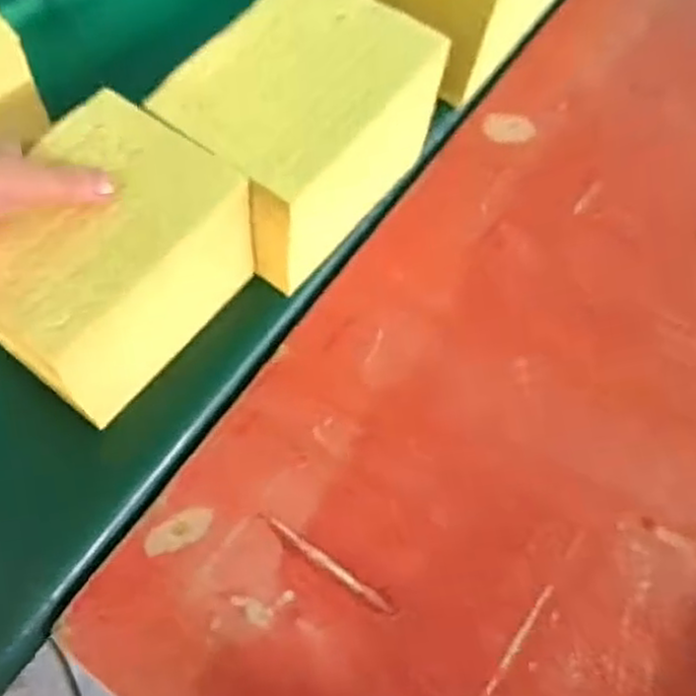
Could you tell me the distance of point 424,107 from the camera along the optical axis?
55.4 centimetres

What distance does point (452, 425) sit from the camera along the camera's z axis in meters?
0.523

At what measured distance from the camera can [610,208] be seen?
2.053 ft

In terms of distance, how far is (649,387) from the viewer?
565 millimetres

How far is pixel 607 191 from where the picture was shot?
0.634 meters

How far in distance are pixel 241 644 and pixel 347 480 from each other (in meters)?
0.125

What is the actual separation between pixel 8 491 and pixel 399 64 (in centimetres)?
38.2

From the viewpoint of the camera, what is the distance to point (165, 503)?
46.8 centimetres

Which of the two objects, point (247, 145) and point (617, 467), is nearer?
point (247, 145)

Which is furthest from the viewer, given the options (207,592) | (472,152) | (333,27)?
(472,152)

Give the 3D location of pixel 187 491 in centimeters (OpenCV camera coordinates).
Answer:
(-10.7, 9.5, 47.3)

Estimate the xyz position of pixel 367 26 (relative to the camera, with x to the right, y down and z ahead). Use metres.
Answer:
(0.006, -0.203, 0.508)

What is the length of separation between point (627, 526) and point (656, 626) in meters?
0.061

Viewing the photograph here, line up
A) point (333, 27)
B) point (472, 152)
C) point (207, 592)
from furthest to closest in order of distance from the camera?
point (472, 152)
point (333, 27)
point (207, 592)

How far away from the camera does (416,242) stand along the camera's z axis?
0.583 metres

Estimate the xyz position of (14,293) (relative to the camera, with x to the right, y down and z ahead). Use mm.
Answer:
(-188, -31, 394)

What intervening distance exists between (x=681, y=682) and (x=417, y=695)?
15.8 cm

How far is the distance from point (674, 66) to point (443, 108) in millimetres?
202

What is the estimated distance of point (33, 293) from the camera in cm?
39.5

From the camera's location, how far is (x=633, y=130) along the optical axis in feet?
2.180

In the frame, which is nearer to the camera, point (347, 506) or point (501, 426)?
point (347, 506)

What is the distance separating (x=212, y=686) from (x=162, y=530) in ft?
0.327
